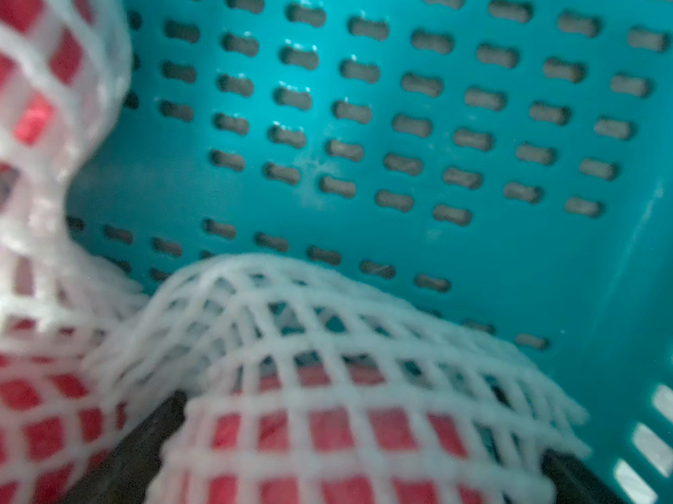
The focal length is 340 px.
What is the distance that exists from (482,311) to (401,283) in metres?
0.023

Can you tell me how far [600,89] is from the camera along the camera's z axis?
0.248 feet

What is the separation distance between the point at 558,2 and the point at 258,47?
0.234 ft

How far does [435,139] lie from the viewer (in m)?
0.083

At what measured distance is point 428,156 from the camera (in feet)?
0.277

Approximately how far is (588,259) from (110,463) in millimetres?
118

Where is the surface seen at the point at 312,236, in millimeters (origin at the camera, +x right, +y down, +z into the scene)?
(-7, -4, 94)

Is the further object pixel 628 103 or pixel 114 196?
pixel 114 196

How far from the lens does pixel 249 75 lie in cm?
8.4

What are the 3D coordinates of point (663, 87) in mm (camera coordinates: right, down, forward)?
(76, -35, 74)

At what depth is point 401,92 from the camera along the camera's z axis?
0.266ft

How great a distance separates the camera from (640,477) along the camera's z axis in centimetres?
8.8

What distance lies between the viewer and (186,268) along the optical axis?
0.327ft

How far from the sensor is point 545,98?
3.06 inches

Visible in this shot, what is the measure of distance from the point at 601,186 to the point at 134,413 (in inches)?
5.13

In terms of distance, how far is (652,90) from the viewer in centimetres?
7.5

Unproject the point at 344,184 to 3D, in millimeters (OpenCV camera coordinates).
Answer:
(2, -17, 91)

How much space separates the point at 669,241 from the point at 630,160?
0.020 metres

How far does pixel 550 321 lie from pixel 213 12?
11.6 cm
